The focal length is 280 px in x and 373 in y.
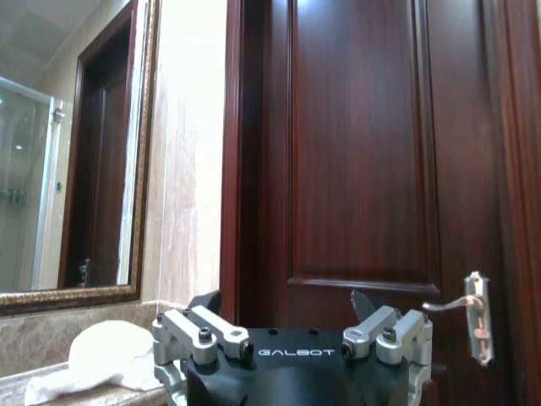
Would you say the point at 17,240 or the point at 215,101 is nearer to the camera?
the point at 215,101

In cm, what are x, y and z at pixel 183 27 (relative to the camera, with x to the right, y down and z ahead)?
(-40.4, -61.5, 124.2)

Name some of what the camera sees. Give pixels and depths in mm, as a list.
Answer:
- towel [106,359]: 725 mm

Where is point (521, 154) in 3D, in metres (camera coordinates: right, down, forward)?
(0.430, -0.069, 0.471)

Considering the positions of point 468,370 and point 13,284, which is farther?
point 13,284

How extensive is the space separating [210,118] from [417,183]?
0.74 m

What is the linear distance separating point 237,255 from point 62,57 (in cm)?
209.7

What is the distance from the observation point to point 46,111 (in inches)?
81.35

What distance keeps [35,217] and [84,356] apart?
1512 millimetres

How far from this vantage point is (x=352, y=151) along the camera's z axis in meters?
0.79

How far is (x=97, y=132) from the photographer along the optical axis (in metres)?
1.80

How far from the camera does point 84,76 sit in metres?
1.81

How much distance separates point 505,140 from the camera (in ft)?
1.62

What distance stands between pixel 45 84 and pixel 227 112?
2.11m

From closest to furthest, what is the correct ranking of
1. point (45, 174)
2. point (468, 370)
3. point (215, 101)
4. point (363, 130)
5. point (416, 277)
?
point (468, 370)
point (416, 277)
point (363, 130)
point (215, 101)
point (45, 174)

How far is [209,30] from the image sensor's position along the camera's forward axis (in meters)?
1.12

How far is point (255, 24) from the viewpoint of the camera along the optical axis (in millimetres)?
1036

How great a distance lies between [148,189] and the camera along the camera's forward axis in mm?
1100
